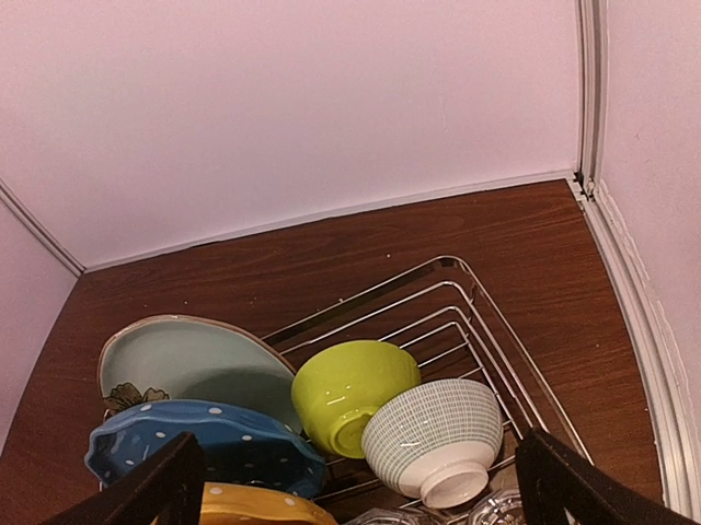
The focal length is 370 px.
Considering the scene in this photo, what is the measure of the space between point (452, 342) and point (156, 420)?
290mm

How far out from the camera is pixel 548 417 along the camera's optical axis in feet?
0.95

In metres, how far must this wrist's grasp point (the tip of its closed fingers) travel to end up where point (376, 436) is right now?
0.16

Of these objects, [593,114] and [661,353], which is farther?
[593,114]

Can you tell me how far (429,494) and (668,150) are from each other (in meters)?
0.37

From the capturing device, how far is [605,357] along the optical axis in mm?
303

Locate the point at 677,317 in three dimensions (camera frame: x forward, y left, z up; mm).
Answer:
(283, -336, -60)

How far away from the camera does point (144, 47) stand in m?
0.41

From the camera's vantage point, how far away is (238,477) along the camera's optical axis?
0.26 meters

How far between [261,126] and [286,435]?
427 mm

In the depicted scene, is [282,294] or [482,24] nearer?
[482,24]

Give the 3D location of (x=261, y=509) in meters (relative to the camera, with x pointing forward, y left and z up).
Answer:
(0.174, 0.054, -0.142)

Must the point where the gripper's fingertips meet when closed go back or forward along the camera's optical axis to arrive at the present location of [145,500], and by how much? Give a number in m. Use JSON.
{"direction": "back", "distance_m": 0.032}

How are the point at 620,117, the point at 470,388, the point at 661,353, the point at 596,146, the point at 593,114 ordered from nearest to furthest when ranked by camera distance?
the point at 470,388 → the point at 661,353 → the point at 620,117 → the point at 593,114 → the point at 596,146

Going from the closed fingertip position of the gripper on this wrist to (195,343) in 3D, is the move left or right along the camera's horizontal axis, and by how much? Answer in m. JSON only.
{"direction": "left", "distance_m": 0.127}

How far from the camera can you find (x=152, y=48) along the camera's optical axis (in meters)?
0.41

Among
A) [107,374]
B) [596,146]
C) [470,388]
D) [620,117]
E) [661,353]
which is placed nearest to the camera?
[470,388]

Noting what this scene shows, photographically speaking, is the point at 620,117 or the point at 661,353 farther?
the point at 620,117

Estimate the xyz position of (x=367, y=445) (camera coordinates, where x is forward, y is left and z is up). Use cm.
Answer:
(24.4, -0.8, -13.3)

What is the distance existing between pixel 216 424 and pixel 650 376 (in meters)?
0.39

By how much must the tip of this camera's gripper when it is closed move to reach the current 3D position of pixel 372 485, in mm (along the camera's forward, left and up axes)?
(208, -14, -154)

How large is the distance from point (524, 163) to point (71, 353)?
90.5 centimetres

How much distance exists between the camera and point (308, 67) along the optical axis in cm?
43.2

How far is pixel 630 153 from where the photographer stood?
35.2cm

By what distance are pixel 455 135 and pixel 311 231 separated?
0.853 feet

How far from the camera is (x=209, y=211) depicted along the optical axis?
2.091ft

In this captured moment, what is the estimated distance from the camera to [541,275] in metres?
0.39
